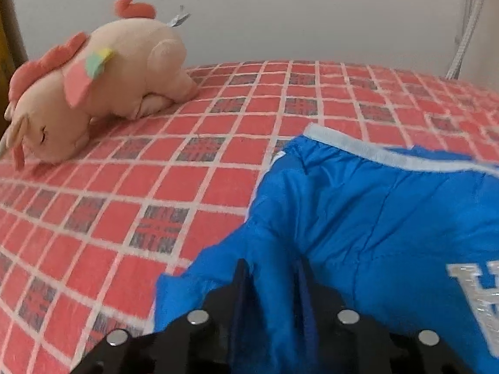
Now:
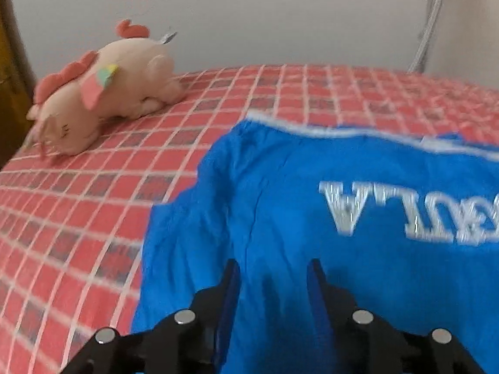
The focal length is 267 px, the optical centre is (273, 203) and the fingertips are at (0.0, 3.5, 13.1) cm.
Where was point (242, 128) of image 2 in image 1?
[302, 152]
